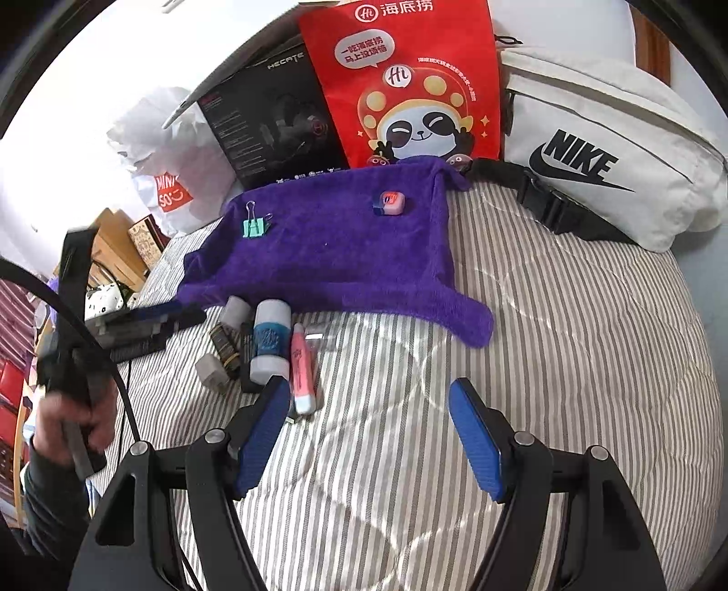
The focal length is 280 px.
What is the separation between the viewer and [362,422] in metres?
0.21

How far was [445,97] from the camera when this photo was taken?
0.27m

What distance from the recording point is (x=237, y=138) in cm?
36.3

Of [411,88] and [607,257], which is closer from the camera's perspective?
[607,257]

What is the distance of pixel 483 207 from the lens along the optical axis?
1.015 feet

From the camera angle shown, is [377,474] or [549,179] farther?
[549,179]

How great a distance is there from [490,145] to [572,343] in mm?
284

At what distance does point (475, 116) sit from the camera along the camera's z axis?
0.928 feet

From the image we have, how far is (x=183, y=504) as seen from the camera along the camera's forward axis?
182mm

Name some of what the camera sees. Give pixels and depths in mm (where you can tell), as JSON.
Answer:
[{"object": "small red-and-blue box", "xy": [388, 201], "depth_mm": 316}, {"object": "grey cube", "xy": [212, 368], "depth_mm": 242}, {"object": "red panda bag", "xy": [410, 82], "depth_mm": 261}, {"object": "green binder clip", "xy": [254, 226], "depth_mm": 373}, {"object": "pink highlighter", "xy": [304, 371], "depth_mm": 234}, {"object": "white Nike bag", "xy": [614, 150]}]

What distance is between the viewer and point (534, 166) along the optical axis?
28.3 centimetres

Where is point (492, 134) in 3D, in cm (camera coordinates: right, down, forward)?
(16.6, -23.7, 30.0)

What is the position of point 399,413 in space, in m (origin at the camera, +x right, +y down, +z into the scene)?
(0.023, 0.080, 0.204)

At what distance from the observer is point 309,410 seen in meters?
0.21

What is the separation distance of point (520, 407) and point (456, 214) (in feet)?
0.75

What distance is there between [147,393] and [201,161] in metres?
0.38

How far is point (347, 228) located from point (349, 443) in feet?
0.80
